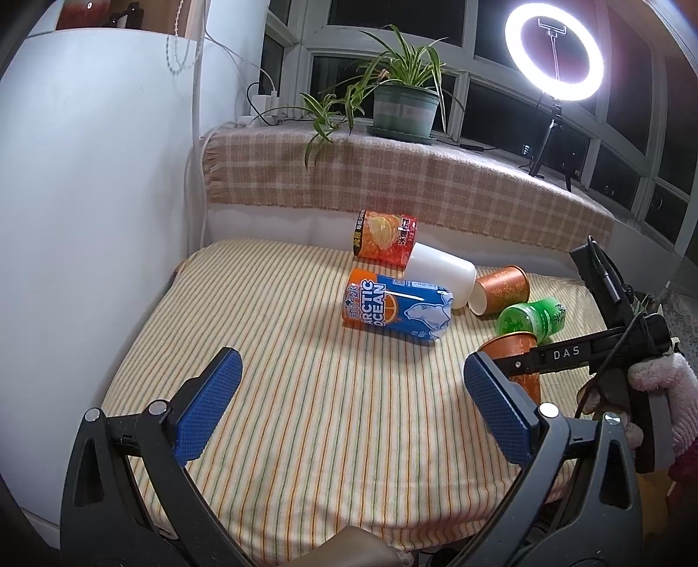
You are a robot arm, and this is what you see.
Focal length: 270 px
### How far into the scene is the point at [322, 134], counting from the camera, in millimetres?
Maybe 337 millimetres.

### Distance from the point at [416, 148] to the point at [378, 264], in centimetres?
Around 20.9 centimetres.

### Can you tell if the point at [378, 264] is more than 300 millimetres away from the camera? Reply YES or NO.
YES

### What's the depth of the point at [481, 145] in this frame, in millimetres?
I'd say 1029 millimetres.

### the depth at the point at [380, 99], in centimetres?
About 45.4 centimetres.

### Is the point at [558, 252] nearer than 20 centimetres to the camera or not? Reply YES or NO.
NO

